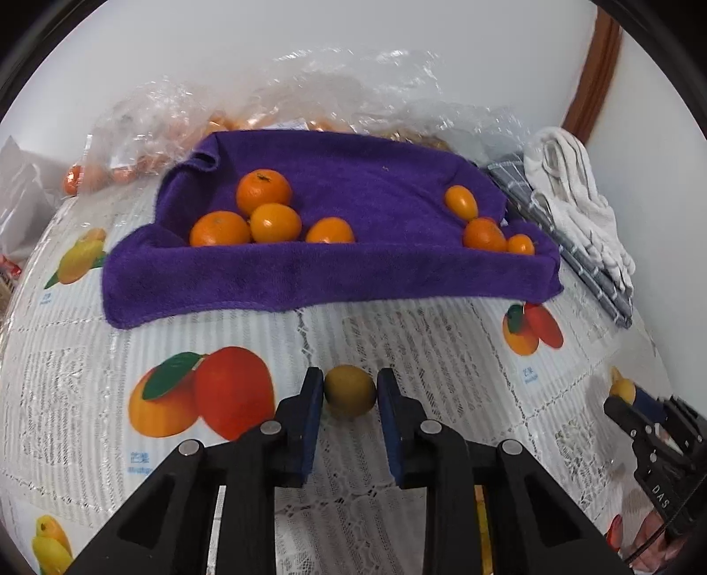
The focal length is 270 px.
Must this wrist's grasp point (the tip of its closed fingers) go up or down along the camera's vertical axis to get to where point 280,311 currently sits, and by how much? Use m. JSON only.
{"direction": "up", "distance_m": 0.032}

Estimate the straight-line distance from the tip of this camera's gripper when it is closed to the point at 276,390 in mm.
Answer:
37

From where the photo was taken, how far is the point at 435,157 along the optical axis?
29.8cm

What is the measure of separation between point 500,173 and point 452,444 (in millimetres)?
399

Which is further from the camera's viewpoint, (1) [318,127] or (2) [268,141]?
(1) [318,127]

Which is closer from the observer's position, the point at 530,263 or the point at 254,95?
the point at 530,263

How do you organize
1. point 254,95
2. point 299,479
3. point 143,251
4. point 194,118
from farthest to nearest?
1. point 254,95
2. point 194,118
3. point 143,251
4. point 299,479

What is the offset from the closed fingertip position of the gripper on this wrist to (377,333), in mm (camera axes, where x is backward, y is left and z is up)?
(-30, -17, 19)

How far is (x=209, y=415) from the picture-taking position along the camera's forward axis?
4.40 inches

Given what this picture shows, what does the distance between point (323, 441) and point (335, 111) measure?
35.7 centimetres

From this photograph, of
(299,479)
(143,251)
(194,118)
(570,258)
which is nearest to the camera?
(299,479)

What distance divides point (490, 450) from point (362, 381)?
63 millimetres

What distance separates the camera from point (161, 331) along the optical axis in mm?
131

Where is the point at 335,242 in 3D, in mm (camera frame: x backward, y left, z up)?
(-158, 8, 38)

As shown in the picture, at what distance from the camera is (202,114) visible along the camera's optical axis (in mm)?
216

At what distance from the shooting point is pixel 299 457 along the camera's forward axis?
0.230 ft

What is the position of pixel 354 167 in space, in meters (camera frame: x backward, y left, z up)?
(-0.279, -0.006, 0.157)

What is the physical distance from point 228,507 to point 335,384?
0.246 feet

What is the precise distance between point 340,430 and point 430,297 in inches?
4.33

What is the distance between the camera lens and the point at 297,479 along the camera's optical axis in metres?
0.066

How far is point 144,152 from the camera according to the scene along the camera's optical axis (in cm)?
19.4

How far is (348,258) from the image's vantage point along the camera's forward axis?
0.147 m

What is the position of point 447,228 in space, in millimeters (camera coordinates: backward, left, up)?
(-239, -93, 75)

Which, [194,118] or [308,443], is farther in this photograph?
[194,118]

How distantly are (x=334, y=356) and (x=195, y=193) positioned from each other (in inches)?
6.67

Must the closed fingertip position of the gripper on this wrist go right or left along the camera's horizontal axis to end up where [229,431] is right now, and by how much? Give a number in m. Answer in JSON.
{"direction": "left", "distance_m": 0.057}

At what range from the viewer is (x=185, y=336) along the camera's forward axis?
0.133 meters
